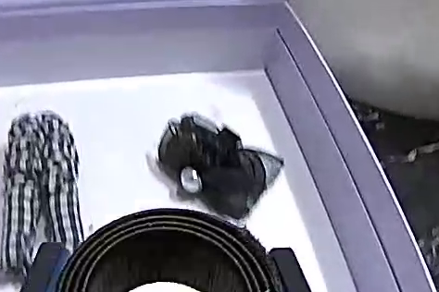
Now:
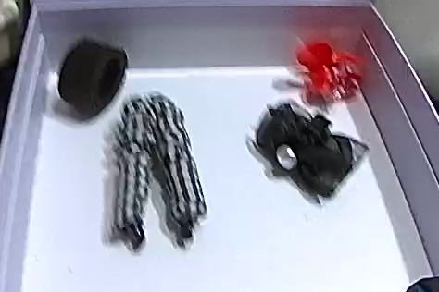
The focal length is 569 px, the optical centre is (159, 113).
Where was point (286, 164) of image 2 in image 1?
[190, 187]
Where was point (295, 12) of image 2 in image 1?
[200, 14]
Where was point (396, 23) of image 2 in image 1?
[314, 21]
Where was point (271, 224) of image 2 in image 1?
hidden
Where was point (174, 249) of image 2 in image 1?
hidden
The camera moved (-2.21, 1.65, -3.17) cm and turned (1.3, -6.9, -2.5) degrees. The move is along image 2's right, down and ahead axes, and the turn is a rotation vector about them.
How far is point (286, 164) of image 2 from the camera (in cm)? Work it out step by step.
In image 1: (190, 187)
Lens distortion: small
Without the rotation = (190, 187) rotated by (-1.3, 6.9, 2.5) degrees = (256, 204)
Disparity in y = 204 − 164 = 40 px
Pixels from centre = 204 − 113 = 91 px
Depth = (focal length × move down − pixels from centre × move ahead) ÷ disparity = (569 × 1.65 − 91 × (-3.17)) ÷ 40 = (938.85 − (-288.47)) ÷ 40 = 1227.32 ÷ 40 = 30.7 cm
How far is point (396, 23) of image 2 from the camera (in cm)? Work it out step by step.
In image 1: (314, 21)
Lens distortion: too large to triangulate
Estimated depth ≈ 36.2 cm
